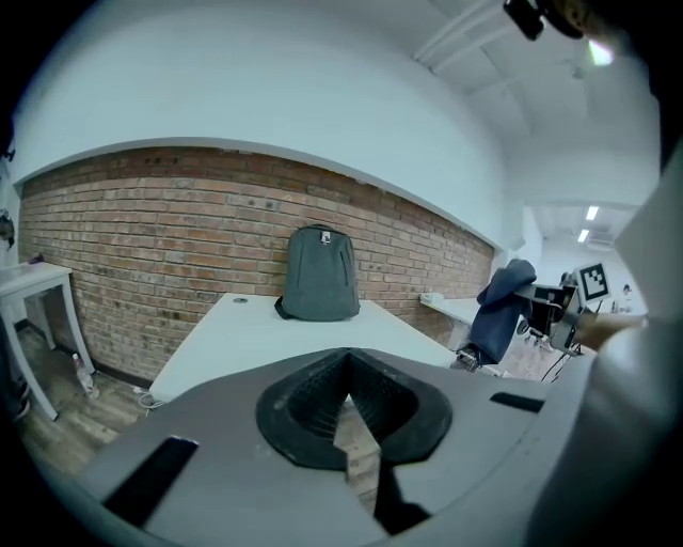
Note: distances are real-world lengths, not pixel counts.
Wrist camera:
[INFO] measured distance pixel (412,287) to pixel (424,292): 15.0 centimetres
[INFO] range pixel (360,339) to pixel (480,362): 35.1 centimetres
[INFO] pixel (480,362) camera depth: 24.5 centimetres
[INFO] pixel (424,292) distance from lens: 119.0 centimetres
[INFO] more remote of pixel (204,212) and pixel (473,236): Pixel (473,236)
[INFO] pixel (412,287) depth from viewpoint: 112.8 centimetres
